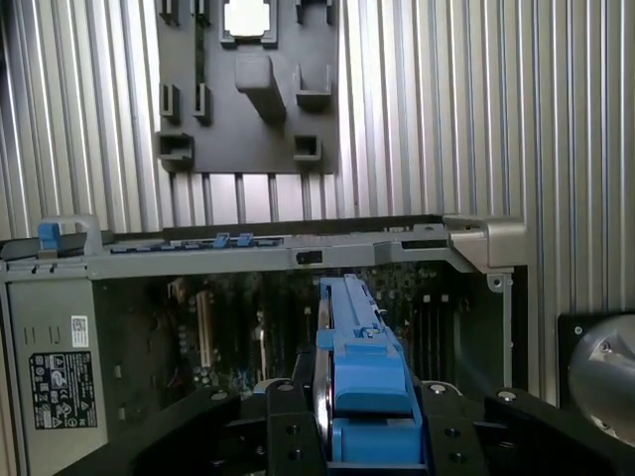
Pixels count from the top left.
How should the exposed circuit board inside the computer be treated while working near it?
Avoid bumping or scraping it, since its components are delicate.
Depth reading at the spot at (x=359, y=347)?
4.7 inches
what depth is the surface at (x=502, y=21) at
17.9 inches
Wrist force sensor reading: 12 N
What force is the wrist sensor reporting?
12 N
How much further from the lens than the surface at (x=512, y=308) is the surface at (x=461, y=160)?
5.5 inches
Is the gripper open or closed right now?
It is closed around a blue part that sits between its fingers.
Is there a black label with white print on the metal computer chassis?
Yes, there is.
